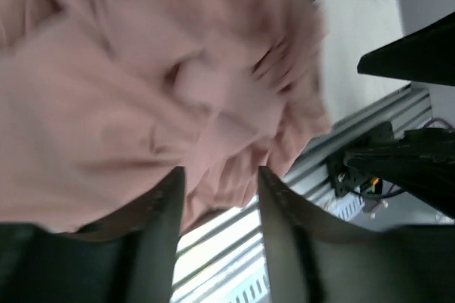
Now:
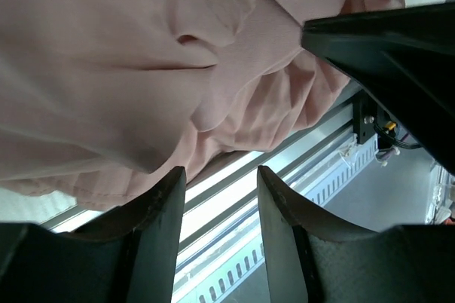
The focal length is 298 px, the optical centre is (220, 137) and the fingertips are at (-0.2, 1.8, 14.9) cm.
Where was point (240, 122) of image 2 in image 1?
[217, 188]
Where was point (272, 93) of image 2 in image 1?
[236, 167]
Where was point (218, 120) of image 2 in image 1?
[193, 185]
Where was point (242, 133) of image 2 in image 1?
[219, 195]
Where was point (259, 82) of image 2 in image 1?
[226, 160]
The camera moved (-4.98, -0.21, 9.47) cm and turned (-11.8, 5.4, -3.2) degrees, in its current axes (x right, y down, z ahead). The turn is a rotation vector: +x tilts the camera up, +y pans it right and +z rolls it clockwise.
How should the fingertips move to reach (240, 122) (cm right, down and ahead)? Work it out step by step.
In image 1: (217, 188)
Lens distortion: small
Corrected for the turn = (217, 188) rotated by (11.8, -5.4, 3.2) degrees = (188, 125)
Disparity in x = 188 - 240 = -52 px
Pixels from centre = 188 - 220 = -32 px
Depth = (focal length × move right - pixels from centre × move ahead) / disparity = (298 × (-4.98) - (-32) × 9.47) / (-52) = (-1484.04 - (-303.04)) / (-52) = -1181 / (-52) = 22.7 cm
Right of the camera = (x - centre x) × depth / focal length = (240 - 220) × 22.7 / 298 = 1.5 cm
Down from the camera = (y - centre y) × depth / focal length = (122 - 137) × 22.7 / 298 = -1.1 cm
Offset = (right, down, depth) - fingertips = (1.5, -1.1, 22.7) - (-0.2, 1.8, 14.9) = (1.7, -2.9, 7.8) cm
Would the fingertips close on that exact spot? no
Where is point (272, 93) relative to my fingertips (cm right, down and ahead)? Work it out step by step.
In image 1: (236, 167)
Lens distortion: small
Corrected for the turn = (236, 167) rotated by (11.8, -5.4, 3.2) degrees = (208, 105)
Disparity in x = 208 - 272 = -64 px
Pixels from centre = 208 - 220 = -12 px
Depth = (focal length × move right - pixels from centre × move ahead) / disparity = (298 × (-4.98) - (-12) × 9.47) / (-64) = (-1484.04 - (-113.64)) / (-64) = -1370.4 / (-64) = 21.4 cm
Right of the camera = (x - centre x) × depth / focal length = (272 - 220) × 21.4 / 298 = 3.7 cm
Down from the camera = (y - centre y) × depth / focal length = (93 - 137) × 21.4 / 298 = -3.2 cm
Offset = (right, down, depth) - fingertips = (3.7, -3.2, 21.4) - (-0.2, 1.8, 14.9) = (3.9, -5.0, 6.5) cm
Would the fingertips close on that exact spot? no
